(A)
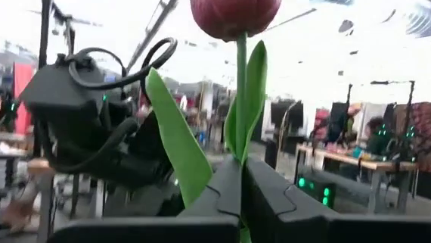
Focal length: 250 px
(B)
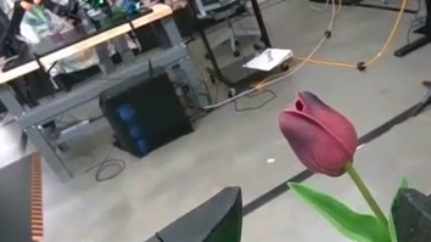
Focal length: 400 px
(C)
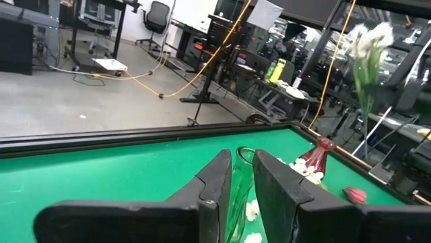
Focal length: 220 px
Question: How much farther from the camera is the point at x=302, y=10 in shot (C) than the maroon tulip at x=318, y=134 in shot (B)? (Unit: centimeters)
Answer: 308.6 cm

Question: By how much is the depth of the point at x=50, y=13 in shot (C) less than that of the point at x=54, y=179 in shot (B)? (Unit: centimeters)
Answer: 91.1 cm

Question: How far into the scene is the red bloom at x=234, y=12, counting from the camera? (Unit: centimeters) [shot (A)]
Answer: 9.5 cm

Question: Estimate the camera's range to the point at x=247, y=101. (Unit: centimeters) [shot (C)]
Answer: 379.8 cm

